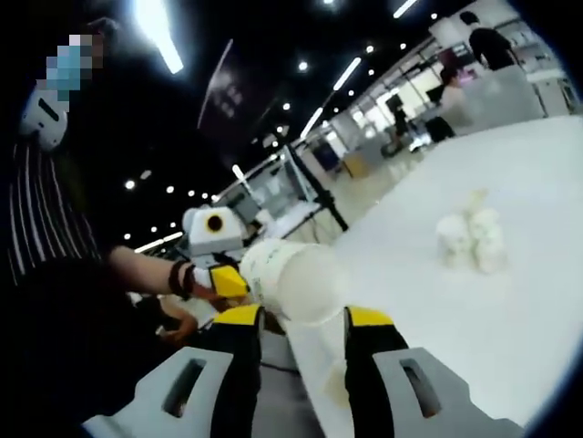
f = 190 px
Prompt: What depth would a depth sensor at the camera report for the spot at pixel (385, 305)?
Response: Approx. 0.31 metres.

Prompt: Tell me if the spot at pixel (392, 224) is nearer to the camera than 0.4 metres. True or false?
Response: False.

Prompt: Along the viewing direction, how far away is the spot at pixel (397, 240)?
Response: Approx. 0.46 metres.

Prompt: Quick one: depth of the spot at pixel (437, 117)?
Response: Approx. 2.81 metres.

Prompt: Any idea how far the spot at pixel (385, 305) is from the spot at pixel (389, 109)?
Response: Approx. 5.04 metres.

